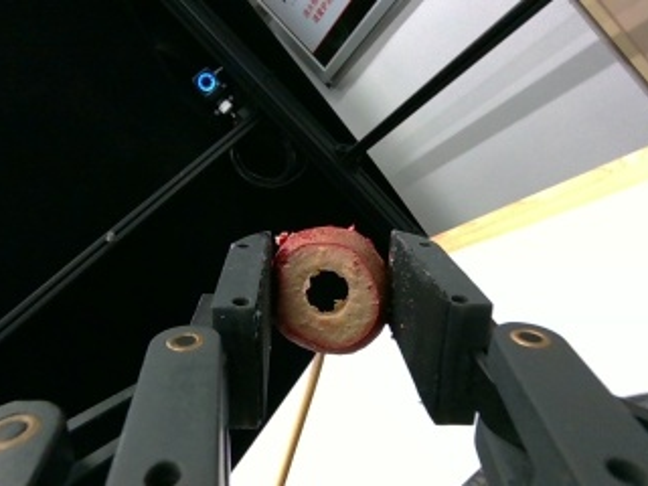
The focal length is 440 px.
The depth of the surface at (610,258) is 0.29 m.
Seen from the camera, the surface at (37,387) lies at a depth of 1.08 m.
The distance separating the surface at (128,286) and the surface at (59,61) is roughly 0.71 m.
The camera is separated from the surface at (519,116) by 1.36 m.
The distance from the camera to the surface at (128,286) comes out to 1.23 m.
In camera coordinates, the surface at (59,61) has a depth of 1.26 m.
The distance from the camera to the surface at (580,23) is 1.15 m.
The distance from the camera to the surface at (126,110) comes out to 1.33 m.
